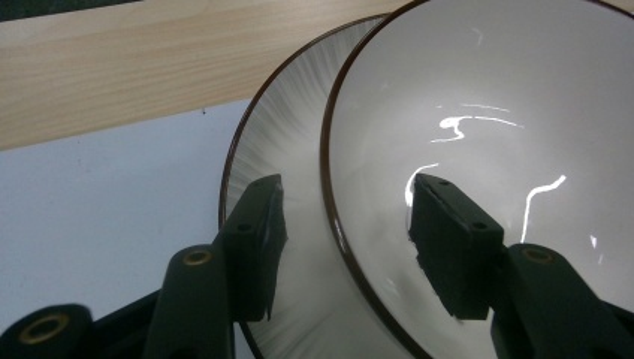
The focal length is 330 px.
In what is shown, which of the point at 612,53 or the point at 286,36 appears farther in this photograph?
the point at 286,36

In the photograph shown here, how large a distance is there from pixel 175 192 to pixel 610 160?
0.603 feet

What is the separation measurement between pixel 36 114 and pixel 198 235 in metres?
0.125

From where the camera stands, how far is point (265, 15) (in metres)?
0.211

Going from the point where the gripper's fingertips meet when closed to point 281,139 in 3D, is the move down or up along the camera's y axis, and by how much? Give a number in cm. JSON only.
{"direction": "up", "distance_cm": 2.4}

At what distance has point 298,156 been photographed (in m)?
0.139

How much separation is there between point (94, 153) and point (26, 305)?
0.214ft

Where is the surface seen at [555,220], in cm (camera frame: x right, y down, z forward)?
(10.4, 1.8, 14.0)

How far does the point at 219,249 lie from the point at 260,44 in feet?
0.554

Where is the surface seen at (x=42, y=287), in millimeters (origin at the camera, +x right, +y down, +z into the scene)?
(-108, 42, 126)

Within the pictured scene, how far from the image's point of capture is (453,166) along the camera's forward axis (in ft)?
0.480

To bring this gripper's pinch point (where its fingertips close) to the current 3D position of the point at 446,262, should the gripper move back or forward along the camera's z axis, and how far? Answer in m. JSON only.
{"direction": "back", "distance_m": 0.030}

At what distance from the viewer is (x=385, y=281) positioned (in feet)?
0.422

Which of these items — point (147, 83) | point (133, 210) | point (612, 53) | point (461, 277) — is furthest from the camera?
point (147, 83)

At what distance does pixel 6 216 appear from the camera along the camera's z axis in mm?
134

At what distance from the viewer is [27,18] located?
19.6 cm

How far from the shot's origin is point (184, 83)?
19.0 centimetres

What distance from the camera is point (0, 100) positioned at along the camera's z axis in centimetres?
17.7

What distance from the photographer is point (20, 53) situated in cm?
18.7

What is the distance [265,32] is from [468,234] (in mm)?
184

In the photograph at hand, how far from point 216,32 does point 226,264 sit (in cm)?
18.0

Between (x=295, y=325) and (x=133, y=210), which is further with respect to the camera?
(x=133, y=210)

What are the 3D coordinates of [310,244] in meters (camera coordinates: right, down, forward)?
(-0.003, 0.026, 0.130)

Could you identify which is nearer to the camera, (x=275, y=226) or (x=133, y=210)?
(x=275, y=226)

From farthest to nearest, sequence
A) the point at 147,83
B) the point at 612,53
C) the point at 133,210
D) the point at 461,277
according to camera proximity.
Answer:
the point at 147,83, the point at 133,210, the point at 612,53, the point at 461,277

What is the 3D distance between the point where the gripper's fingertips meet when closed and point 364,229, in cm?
2.7

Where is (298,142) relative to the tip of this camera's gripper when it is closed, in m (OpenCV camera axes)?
(-0.018, -0.023, 0.027)
